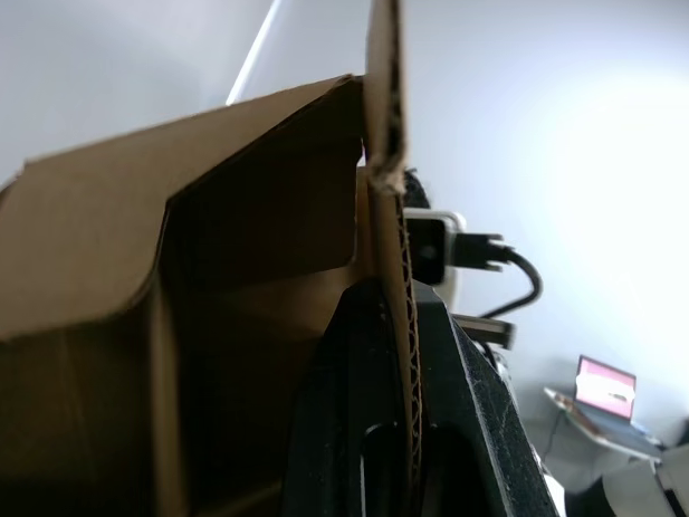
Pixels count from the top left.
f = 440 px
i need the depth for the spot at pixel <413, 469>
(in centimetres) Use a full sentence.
The spot at pixel <413, 469> lies at roughly 6.2 cm from the camera.
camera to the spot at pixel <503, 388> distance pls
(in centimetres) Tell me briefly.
The spot at pixel <503, 388> sits 6.8 cm from the camera.
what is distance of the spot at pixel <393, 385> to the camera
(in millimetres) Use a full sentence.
Seen from the camera, the spot at pixel <393, 385> lies at a depth of 64 mm.
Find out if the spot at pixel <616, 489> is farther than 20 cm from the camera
Yes
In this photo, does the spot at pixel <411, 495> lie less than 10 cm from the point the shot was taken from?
Yes
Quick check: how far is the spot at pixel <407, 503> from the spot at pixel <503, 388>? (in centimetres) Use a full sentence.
The Euclidean distance from the spot at pixel <407, 503> to the spot at pixel <503, 388> measures 2.2 cm.
